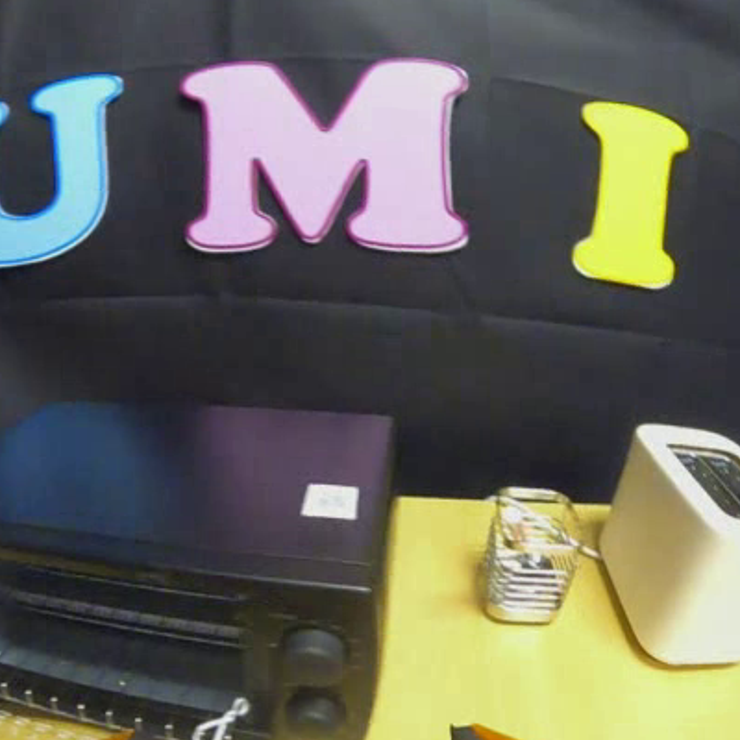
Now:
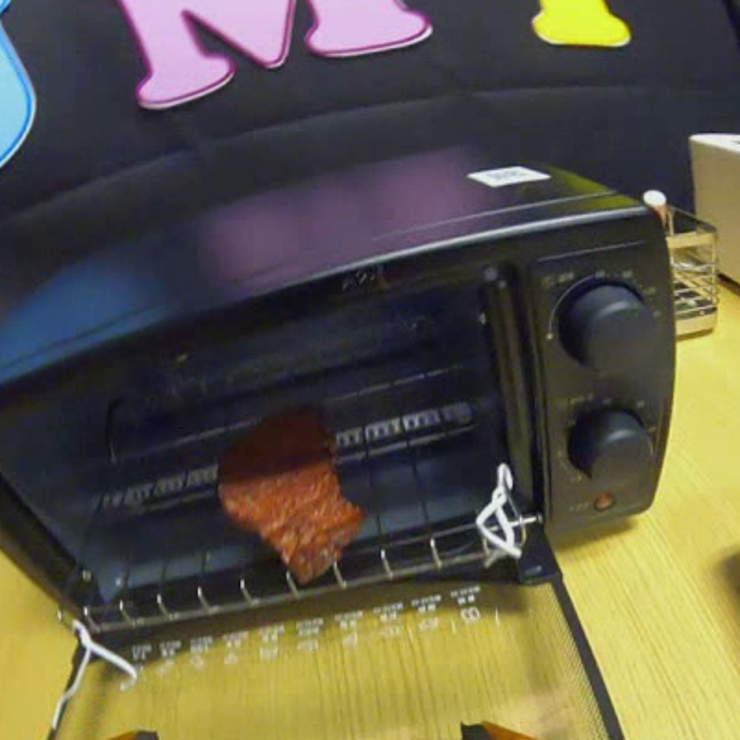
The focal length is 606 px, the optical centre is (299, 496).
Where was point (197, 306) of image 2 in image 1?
[65, 544]
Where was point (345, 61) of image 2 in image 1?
[373, 254]
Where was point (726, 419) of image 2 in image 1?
[493, 695]
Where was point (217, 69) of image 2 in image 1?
[261, 229]
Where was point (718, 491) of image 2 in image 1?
out of view
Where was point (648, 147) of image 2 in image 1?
[628, 404]
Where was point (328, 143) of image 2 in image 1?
[334, 329]
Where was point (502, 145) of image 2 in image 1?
[489, 370]
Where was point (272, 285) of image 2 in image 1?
[105, 555]
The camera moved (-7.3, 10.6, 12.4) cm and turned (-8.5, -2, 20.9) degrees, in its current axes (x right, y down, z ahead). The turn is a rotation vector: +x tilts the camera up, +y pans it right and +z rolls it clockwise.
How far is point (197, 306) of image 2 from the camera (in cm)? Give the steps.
Same point in image 1: (65, 544)
Lens distortion: too large to triangulate
Depth: about 21.0 cm
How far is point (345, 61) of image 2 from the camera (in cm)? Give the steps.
Same point in image 1: (373, 254)
Lens distortion: too large to triangulate
Depth: about 50.9 cm
